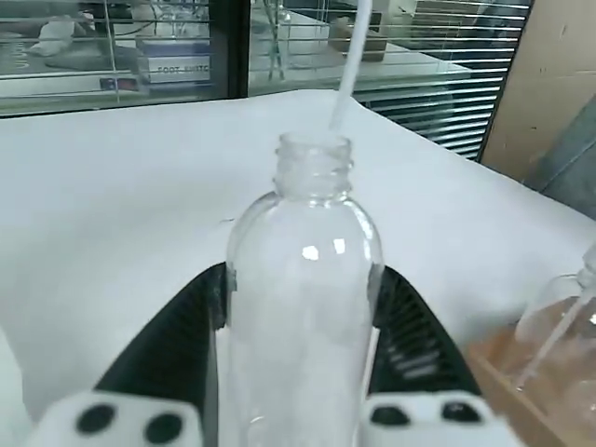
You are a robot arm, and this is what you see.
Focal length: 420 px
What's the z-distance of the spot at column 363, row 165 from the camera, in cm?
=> 48.8 cm
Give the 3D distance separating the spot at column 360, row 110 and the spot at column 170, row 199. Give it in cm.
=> 36.8 cm
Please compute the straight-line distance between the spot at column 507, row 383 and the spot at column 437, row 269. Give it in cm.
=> 15.3 cm
